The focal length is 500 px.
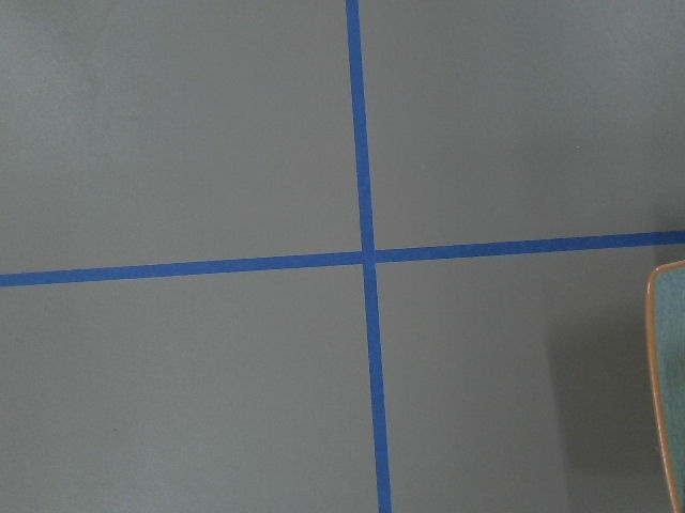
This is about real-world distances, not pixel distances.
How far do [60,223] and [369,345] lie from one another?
265 mm

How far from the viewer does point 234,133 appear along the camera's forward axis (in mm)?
396

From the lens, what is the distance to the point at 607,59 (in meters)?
0.39

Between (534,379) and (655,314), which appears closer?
(655,314)

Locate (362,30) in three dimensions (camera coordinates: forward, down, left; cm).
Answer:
(39.6, -18.2, -1.6)

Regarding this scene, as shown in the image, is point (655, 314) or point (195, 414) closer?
point (655, 314)

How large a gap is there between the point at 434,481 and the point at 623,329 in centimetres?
18.6

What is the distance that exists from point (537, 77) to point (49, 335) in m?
0.44

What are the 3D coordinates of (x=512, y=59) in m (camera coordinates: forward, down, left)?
(0.391, -0.157, -0.134)

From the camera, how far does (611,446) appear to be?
14.80 inches

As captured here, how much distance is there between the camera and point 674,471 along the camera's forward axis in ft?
1.04

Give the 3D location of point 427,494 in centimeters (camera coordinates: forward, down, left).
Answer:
(38.0, 18.1, -6.5)

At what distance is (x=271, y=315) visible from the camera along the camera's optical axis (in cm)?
38.9

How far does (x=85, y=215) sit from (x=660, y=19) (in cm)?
48.2

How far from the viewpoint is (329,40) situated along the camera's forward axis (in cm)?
39.6

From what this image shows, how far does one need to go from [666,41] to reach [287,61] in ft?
0.98

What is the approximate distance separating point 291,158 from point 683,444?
13.27 inches

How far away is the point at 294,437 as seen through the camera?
385 mm

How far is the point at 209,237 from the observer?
0.39 meters

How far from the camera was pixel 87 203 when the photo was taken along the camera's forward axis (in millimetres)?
398

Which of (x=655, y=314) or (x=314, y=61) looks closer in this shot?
(x=655, y=314)
